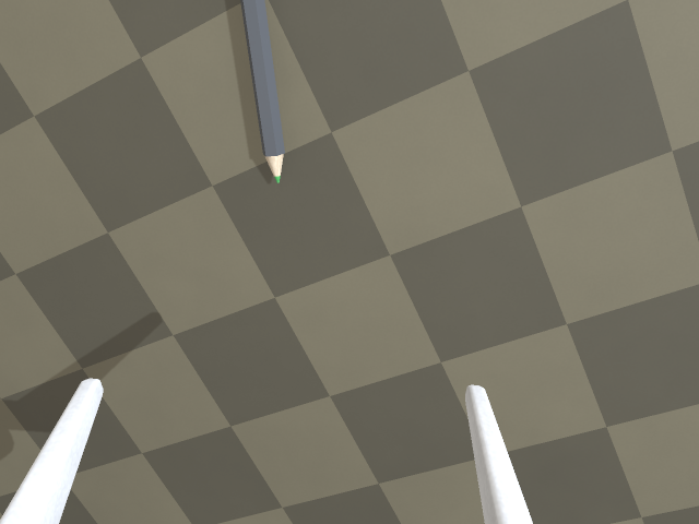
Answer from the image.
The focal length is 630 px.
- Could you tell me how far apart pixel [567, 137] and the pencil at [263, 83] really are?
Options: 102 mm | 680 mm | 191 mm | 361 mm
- 102 mm
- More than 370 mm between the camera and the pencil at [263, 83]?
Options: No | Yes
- No
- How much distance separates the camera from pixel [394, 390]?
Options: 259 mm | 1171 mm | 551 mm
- 259 mm
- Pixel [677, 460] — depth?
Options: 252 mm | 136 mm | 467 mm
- 252 mm
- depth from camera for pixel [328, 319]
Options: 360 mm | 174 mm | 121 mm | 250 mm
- 250 mm
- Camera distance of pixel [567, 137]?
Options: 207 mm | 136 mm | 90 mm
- 207 mm
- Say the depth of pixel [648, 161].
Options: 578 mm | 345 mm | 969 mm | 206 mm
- 206 mm
